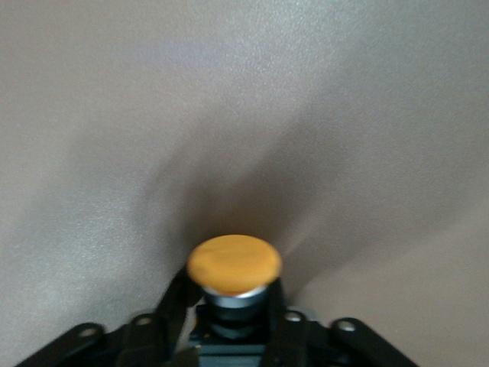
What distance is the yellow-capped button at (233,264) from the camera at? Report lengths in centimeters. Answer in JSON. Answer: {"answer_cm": 12.9}
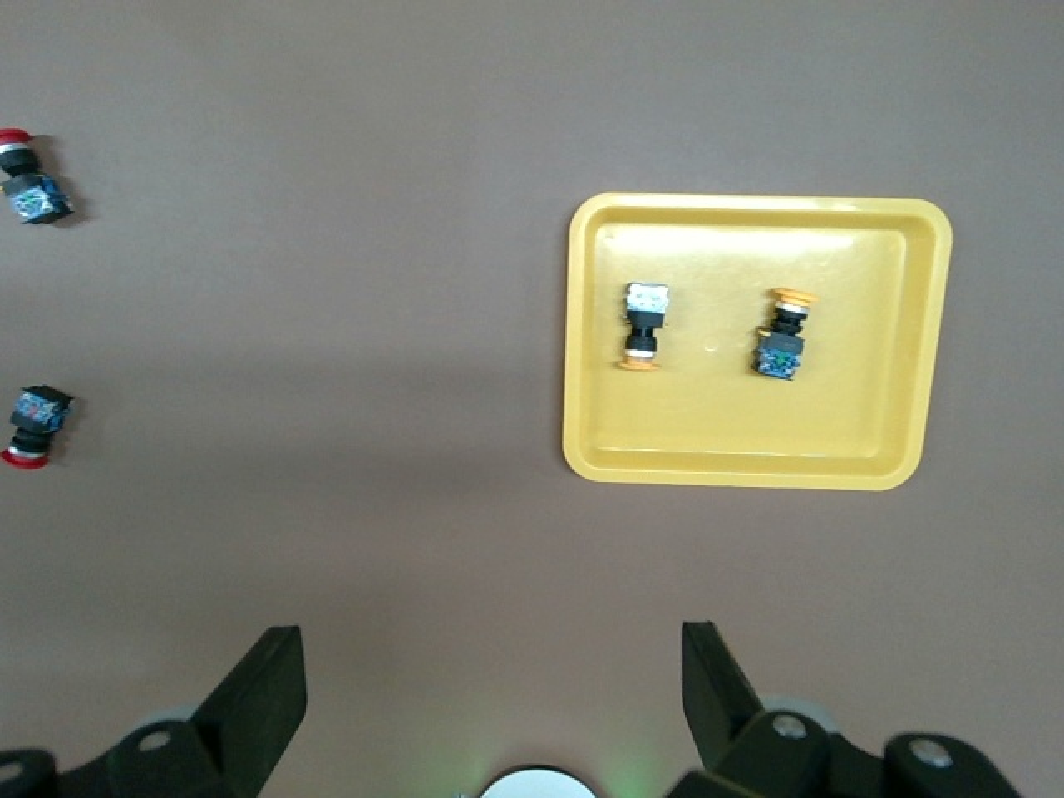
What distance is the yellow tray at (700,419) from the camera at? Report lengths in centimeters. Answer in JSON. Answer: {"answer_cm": 62.3}
